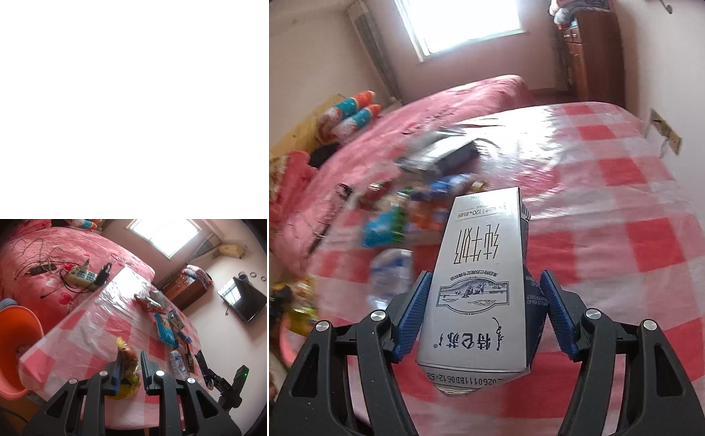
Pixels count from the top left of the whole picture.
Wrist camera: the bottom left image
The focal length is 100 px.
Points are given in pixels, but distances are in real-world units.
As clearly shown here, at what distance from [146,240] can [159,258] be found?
1.855 ft

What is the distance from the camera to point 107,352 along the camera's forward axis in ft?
0.55

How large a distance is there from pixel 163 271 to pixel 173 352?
2.62 metres

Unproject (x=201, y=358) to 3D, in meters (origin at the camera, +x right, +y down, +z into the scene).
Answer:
(0.222, 0.098, 0.259)

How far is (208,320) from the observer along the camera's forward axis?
3.416ft

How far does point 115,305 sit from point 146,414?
25.0 cm

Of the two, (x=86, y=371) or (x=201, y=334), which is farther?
(x=201, y=334)

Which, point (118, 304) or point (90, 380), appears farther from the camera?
point (118, 304)

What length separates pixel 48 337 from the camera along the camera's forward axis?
128 mm

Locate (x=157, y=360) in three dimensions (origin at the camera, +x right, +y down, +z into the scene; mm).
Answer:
(60, 78, 229)

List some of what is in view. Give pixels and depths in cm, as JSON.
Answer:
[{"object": "yellow snack bag", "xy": [129, 375], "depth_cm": 11.0}, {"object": "red packet", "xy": [148, 303], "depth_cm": 28.5}, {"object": "white plastic bag", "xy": [177, 363], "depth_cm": 23.6}, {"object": "pink bed", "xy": [53, 284], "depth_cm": 25.6}, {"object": "power strip", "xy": [81, 277], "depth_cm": 33.8}, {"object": "checked table", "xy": [87, 339], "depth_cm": 15.5}]

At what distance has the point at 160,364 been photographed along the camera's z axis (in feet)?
0.75

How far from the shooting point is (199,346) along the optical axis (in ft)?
1.66

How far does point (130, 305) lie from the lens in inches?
11.42

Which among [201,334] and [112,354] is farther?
[201,334]

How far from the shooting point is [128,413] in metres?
0.12

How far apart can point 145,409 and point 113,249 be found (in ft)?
4.41

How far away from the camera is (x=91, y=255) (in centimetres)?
55.4
